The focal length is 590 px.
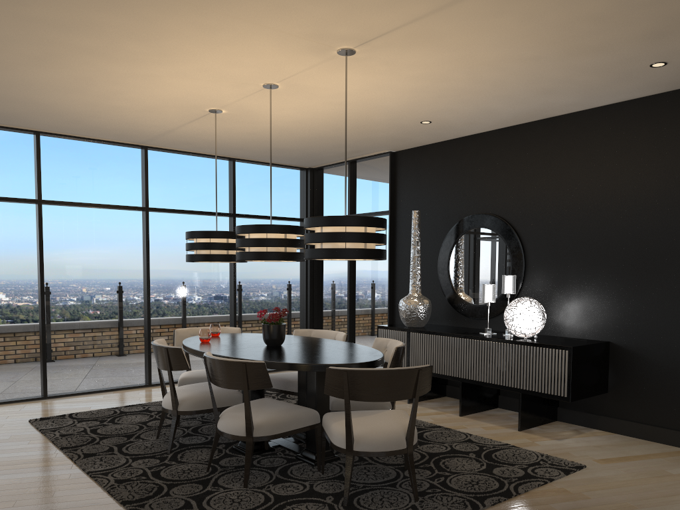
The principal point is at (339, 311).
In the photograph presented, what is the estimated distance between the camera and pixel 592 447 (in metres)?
4.50

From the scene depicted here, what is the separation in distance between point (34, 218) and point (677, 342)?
237 inches

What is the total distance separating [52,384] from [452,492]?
4554 mm

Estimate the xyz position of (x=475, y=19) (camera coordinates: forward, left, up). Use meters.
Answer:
(3.25, -0.75, 1.61)

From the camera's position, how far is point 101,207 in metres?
6.32

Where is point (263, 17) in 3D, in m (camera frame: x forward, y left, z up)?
(3.24, 0.42, 1.62)

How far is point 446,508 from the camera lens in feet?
10.8

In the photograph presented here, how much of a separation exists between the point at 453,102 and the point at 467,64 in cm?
89

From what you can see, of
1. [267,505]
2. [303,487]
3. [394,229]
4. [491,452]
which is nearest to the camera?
[267,505]

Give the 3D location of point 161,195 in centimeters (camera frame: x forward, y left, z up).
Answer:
(677, 207, 133)

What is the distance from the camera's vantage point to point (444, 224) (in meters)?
6.28

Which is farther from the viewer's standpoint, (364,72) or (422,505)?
(364,72)

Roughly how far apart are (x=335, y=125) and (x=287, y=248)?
6.02 feet

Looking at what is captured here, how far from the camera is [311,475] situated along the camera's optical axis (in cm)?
380

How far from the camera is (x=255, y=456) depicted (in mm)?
4194

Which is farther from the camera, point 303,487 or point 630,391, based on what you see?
point 630,391

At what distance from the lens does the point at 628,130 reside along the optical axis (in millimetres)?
4742

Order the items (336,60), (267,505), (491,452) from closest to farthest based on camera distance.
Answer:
(267,505) → (336,60) → (491,452)

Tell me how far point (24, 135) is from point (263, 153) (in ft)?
8.18

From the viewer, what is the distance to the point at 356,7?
122 inches

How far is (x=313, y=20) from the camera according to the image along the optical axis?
10.7 ft

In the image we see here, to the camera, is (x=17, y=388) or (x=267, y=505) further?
(x=17, y=388)

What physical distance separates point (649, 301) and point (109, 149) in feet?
18.1
